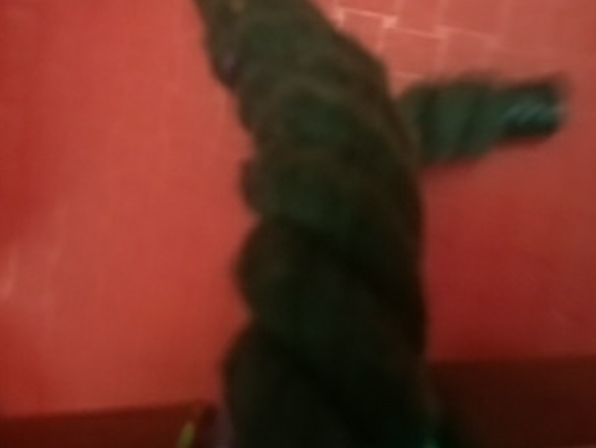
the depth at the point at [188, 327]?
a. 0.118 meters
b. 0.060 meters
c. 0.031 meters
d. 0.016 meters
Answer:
a
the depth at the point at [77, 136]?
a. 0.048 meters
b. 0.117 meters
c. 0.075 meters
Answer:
b
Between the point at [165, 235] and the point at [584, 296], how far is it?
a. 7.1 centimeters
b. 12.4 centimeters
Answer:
a
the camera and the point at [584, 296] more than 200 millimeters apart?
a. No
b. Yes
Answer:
a
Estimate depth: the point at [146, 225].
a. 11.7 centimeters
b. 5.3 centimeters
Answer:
a
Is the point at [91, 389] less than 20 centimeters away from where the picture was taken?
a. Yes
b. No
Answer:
a
